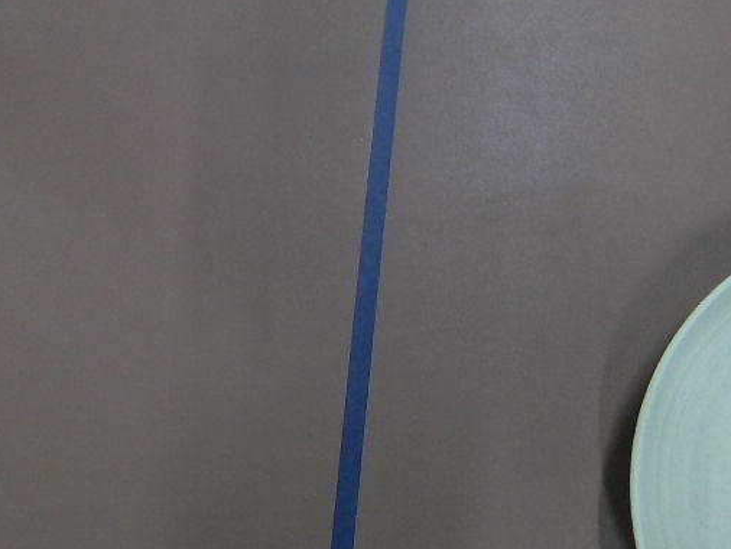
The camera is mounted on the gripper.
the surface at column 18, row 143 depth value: 339 mm
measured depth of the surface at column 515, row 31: 327 mm
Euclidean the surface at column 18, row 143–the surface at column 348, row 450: 226 mm
